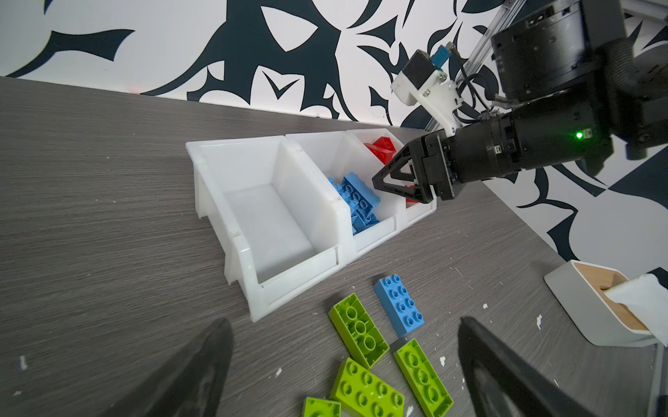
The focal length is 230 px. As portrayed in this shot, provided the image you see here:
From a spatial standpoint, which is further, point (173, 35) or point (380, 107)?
point (380, 107)

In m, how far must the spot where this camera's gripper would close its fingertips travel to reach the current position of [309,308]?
0.18

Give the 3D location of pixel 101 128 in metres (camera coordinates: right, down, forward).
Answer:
(-0.334, -0.091, 0.322)

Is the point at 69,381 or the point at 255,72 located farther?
the point at 255,72

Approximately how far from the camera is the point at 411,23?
1.949ft

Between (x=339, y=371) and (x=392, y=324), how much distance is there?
90 mm

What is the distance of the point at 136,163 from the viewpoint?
30.6 centimetres

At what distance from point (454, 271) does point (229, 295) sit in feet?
1.13

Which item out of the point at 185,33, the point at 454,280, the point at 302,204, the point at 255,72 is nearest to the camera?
the point at 302,204

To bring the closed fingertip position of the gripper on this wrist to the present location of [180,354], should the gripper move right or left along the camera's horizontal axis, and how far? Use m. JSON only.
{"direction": "left", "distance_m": 0.048}

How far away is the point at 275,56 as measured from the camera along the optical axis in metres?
0.50

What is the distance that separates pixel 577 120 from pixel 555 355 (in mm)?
353

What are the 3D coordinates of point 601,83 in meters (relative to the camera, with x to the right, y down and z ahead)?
(0.197, -0.082, 0.177)

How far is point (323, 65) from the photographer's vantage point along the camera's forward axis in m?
0.56

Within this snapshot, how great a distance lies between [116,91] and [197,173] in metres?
0.34

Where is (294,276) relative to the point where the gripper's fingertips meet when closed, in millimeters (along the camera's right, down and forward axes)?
(-48, 22, 143)

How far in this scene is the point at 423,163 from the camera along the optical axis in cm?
25.0

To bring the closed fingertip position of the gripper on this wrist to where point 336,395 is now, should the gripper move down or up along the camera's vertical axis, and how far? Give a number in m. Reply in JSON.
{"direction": "down", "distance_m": 0.110}

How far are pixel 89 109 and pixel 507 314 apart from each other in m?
0.70

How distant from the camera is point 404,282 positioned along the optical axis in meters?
0.34

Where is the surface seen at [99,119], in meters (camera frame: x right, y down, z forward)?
(-0.345, -0.105, 0.331)

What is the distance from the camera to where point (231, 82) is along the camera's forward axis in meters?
0.49

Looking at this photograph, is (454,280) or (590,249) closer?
(454,280)

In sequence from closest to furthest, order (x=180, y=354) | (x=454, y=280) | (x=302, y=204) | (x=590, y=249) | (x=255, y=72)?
(x=180, y=354), (x=302, y=204), (x=454, y=280), (x=255, y=72), (x=590, y=249)

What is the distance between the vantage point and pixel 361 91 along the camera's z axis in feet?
2.15

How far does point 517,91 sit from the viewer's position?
195 mm

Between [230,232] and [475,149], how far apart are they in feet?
0.79
